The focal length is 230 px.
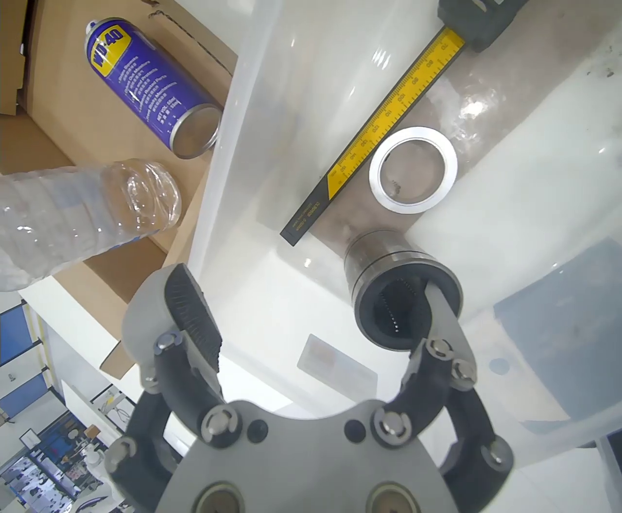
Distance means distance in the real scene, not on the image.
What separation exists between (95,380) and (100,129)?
449.0cm

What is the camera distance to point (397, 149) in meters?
0.143

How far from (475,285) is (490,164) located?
3.27 inches

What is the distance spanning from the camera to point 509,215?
0.140 metres

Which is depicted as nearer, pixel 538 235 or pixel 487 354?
pixel 538 235

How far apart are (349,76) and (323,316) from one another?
0.187m

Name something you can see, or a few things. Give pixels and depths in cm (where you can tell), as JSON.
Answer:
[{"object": "flat silver ring", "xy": [412, 178]}, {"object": "clear plastic tray", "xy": [222, 145]}, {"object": "dark steel cylindrical bearing", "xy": [384, 263]}, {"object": "yellow-and-black caliper", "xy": [389, 111], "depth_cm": 13.1}]

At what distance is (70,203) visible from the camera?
13.8cm

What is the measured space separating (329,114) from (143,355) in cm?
16.7

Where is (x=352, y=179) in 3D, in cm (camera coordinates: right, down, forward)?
(3.1, -6.1, 16.1)

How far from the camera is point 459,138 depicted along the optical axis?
0.131 m

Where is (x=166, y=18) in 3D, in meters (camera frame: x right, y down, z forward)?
(-0.101, -0.179, 0.150)

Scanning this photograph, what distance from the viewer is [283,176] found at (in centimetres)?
17.7

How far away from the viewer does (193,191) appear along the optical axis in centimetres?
21.0

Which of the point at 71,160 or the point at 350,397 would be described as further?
the point at 71,160

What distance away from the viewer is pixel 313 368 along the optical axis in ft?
0.500

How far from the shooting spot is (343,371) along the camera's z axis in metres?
0.160

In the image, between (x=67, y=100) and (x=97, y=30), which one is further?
(x=67, y=100)
